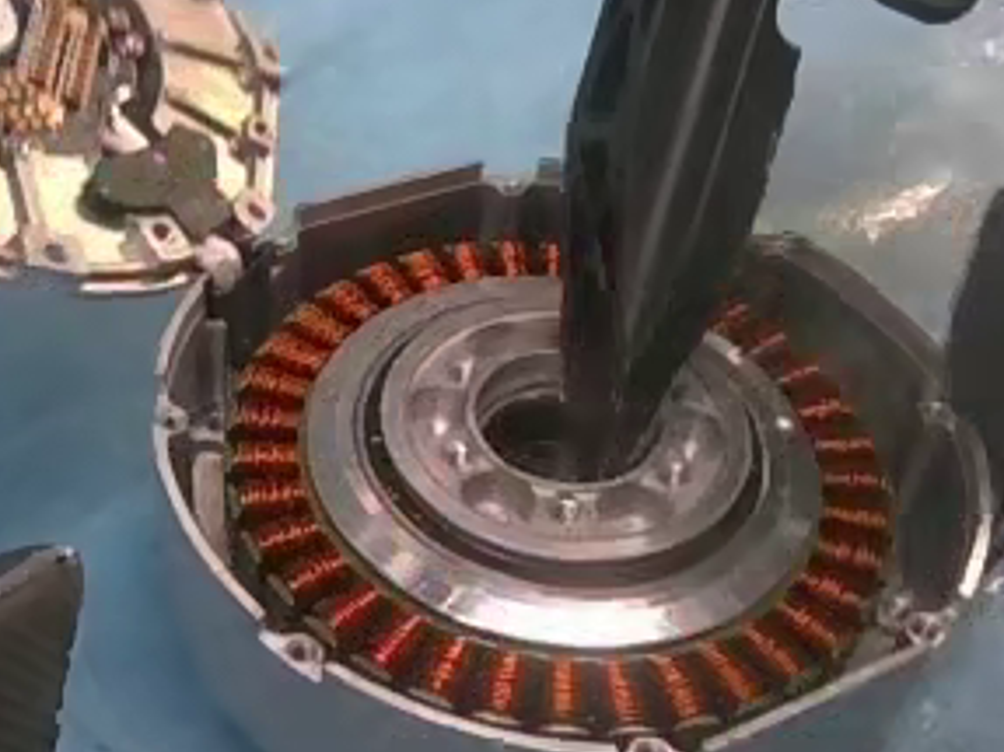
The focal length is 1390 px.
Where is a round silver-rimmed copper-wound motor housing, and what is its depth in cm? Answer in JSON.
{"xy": [543, 669], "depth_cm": 13.8}
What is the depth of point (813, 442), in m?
0.160
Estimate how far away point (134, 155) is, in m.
0.170
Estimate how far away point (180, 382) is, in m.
0.158
